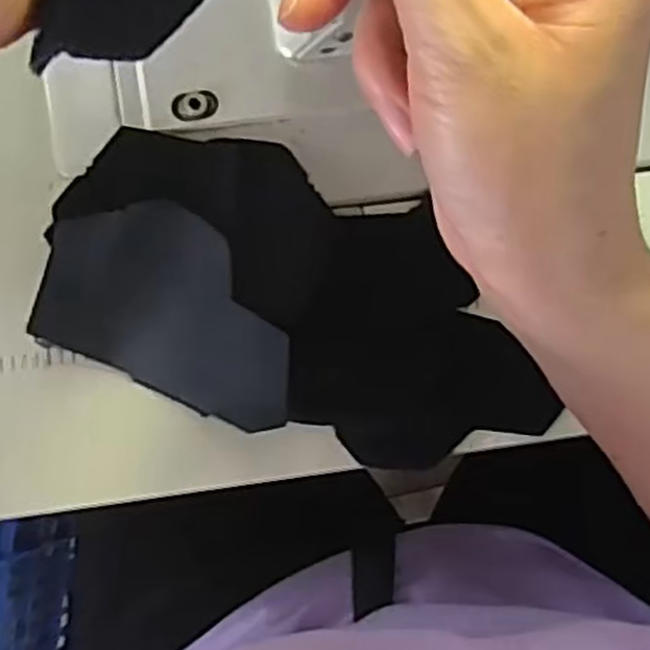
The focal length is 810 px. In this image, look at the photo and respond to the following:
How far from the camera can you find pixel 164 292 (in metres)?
0.36

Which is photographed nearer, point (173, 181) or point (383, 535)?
point (173, 181)

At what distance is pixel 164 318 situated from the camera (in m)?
0.36

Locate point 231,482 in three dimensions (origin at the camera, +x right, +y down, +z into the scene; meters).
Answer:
(-0.038, 0.067, 0.357)

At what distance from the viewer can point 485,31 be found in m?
0.17

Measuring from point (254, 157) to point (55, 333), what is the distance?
11.1cm

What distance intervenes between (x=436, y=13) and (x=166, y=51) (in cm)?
20.4

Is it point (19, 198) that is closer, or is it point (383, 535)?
point (19, 198)

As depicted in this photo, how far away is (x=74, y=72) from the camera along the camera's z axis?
1.192 ft

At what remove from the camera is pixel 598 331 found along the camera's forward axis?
0.20m

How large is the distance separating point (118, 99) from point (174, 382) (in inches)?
4.84

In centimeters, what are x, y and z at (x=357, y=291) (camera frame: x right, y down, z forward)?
(1.5, -1.4, 34.8)

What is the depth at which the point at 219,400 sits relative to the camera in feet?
1.15

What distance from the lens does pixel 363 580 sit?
0.41 m

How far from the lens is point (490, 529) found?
1.460ft

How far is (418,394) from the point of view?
34.8cm

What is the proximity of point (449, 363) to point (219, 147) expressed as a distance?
5.30 inches

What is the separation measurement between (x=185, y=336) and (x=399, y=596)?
165 millimetres

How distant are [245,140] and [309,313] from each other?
82 mm

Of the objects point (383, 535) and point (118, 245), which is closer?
point (118, 245)

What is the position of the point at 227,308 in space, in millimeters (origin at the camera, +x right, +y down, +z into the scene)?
(-39, -7, 352)
